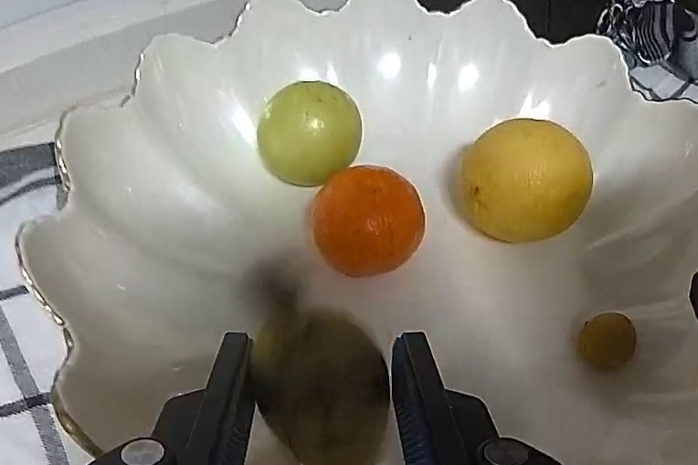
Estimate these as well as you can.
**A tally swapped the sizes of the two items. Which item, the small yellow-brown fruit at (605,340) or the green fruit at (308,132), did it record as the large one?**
the small yellow-brown fruit

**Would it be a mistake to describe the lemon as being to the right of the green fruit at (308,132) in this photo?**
no

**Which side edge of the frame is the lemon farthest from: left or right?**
left

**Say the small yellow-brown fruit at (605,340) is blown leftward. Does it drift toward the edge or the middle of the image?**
the middle

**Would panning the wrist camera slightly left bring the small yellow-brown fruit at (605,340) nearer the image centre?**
no

